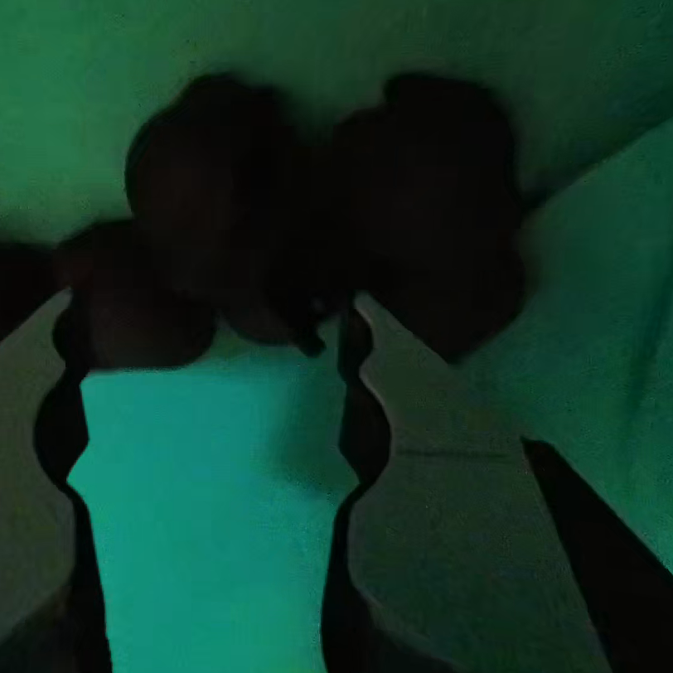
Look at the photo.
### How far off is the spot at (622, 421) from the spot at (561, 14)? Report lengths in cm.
Approximately 9.5 centimeters

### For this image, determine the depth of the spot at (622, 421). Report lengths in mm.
Approximately 180 millimeters

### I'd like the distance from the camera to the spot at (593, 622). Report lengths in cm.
Approximately 7.3 centimeters

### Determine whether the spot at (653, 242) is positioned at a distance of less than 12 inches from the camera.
Yes

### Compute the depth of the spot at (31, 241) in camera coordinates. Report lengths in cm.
Approximately 16.8 centimeters

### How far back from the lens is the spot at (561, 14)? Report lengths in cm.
Approximately 15.0 centimeters

